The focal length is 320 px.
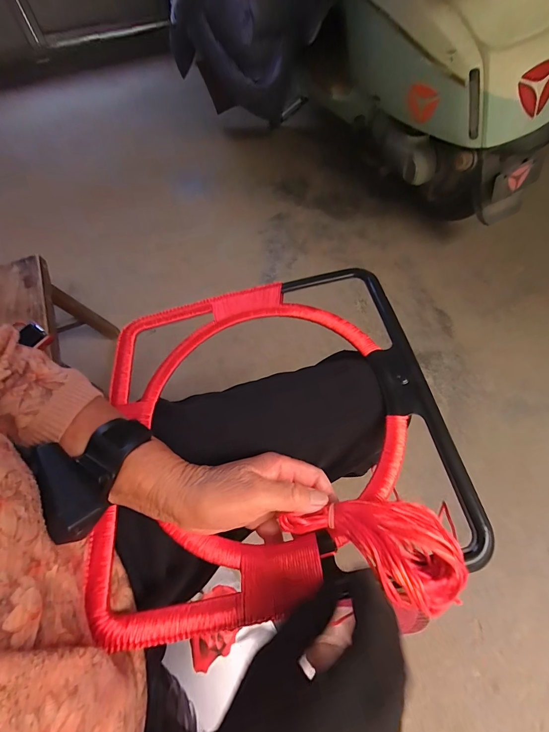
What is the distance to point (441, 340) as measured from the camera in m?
0.94

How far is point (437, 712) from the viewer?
573 mm

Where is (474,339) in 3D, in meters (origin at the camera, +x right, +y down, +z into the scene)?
(0.608, -0.081, 0.965)

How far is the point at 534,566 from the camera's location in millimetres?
664

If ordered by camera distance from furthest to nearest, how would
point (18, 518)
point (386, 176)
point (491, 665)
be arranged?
point (386, 176) > point (491, 665) > point (18, 518)

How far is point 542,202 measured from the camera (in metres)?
1.07

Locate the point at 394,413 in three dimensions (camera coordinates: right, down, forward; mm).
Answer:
(114, 45, 301)

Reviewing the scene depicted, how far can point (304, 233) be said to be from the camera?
3.828 feet

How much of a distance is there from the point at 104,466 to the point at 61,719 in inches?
5.47

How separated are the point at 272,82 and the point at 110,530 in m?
1.45

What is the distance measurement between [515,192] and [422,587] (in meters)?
1.04

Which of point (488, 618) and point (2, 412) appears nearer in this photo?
point (2, 412)

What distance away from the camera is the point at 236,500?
235 millimetres

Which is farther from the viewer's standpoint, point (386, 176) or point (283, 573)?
point (386, 176)

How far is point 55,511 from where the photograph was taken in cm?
21.3

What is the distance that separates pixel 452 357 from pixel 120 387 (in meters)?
0.87

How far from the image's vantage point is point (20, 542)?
0.608 ft

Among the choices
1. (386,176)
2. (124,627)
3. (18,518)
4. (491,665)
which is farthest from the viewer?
(386,176)

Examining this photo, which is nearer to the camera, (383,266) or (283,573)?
(283,573)

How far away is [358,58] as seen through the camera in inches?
40.24

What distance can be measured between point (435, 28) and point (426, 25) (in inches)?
1.40

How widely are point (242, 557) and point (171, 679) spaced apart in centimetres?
19.9

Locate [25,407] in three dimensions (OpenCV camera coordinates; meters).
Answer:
(-0.202, 0.034, 0.257)
